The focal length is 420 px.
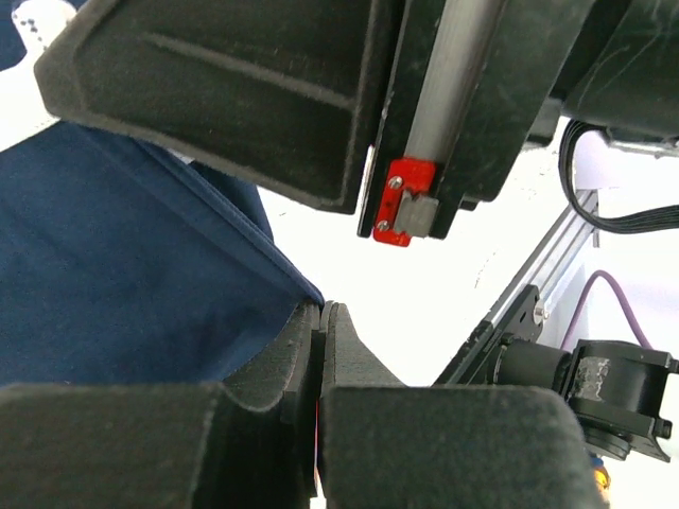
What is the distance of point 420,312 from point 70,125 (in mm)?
250

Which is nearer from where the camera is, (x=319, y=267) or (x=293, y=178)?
(x=293, y=178)

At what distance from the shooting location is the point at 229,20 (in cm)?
7.6

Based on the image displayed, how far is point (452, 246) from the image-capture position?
34.0cm

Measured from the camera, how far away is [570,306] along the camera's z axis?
1.897ft

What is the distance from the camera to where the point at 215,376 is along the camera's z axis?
0.635 ft

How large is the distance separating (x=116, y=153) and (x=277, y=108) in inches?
3.90

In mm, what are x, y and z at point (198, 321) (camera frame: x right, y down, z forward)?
(-65, 28, 186)

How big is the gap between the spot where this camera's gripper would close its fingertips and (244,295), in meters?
0.057

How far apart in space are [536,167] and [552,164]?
0.047m

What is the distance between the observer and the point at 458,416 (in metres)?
0.032

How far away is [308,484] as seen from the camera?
7.9cm

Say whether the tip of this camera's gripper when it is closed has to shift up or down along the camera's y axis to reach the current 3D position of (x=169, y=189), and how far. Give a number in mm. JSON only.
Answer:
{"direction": "up", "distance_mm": 46}

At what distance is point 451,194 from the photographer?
0.066 metres

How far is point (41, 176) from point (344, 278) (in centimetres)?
15.9

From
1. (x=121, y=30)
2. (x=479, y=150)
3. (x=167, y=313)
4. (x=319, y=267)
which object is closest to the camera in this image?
(x=479, y=150)

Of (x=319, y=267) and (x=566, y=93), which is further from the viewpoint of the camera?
(x=319, y=267)

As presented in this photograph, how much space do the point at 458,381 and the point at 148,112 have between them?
0.357 m

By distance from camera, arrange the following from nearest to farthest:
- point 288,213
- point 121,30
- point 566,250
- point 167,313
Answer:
point 121,30
point 167,313
point 288,213
point 566,250

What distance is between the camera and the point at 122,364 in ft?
0.563

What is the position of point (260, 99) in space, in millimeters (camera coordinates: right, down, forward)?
(-16, -31, 81)

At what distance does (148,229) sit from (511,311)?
1.234 ft

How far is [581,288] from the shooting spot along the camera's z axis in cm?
60.6

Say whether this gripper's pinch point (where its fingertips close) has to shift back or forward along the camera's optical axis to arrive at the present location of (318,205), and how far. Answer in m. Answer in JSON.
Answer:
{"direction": "back", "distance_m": 0.063}

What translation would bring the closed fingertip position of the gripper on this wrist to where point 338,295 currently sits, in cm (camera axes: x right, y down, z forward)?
(0.4, 0.3, 10.5)

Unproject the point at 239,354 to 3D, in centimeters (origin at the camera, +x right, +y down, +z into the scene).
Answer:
(-4.9, 4.5, 19.6)

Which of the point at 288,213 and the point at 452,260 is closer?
the point at 288,213
